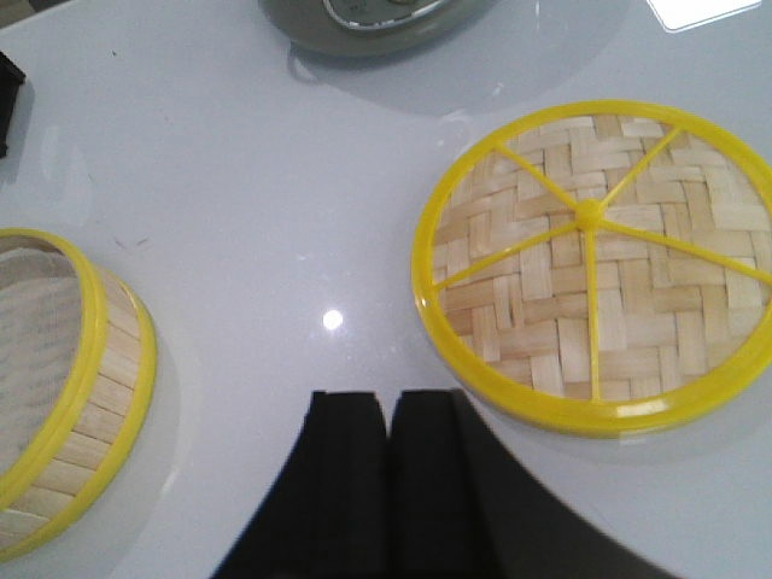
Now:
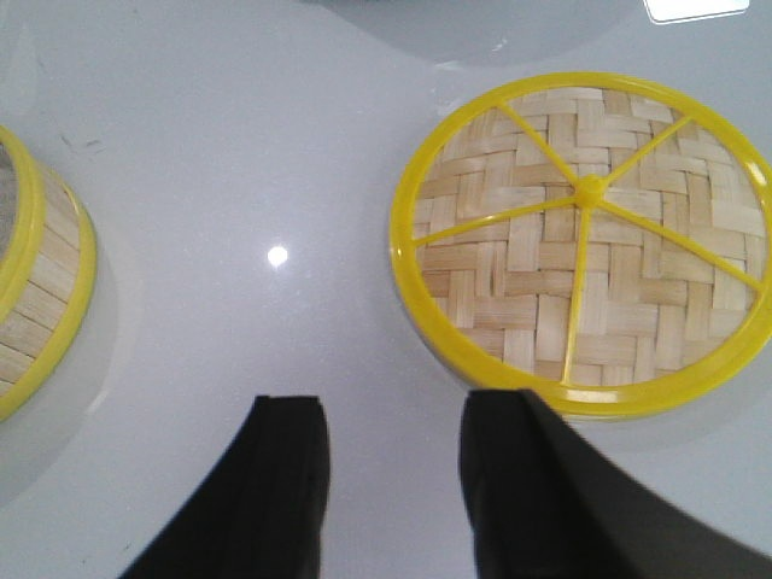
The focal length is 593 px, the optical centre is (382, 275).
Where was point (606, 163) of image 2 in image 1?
[603, 185]
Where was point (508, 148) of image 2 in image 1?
[509, 186]
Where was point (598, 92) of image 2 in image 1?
[589, 119]
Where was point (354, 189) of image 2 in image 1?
[375, 246]
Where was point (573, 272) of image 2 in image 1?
[586, 292]
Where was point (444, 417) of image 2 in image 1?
hidden
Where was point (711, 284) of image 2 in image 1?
[723, 284]
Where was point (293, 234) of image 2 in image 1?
[326, 296]
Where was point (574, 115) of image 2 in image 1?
[568, 144]
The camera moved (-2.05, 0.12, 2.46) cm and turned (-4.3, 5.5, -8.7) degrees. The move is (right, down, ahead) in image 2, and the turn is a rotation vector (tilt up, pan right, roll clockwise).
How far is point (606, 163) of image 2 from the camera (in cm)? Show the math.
Same point in image 1: (603, 185)
Lens distortion: small
Corrected for the turn = (603, 185) rotated by (4.3, -5.5, 8.7) degrees = (557, 172)
Shift in x = 557 - 606 = -49 px
Pixels from centre = 557 - 382 = 175 px
Depth = (focal length * move right - pixels from centre * move ahead) / shift = (593 * (-2.05) - 175 * 2.46) / (-49) = (-1215.65 - 430.5) / (-49) = -1646.15 / (-49) = 33.6 cm
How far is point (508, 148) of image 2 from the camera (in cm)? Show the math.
Same point in image 1: (509, 186)
Lens distortion: small
Corrected for the turn = (509, 186) rotated by (4.3, -5.5, 8.7) degrees = (467, 158)
Shift in x = 467 - 508 = -41 px
Pixels from centre = 467 - 382 = 85 px
Depth = (focal length * move right - pixels from centre * move ahead) / shift = (593 * (-2.05) - 85 * 2.46) / (-41) = (-1215.65 - 209.1) / (-41) = -1424.75 / (-41) = 34.8 cm
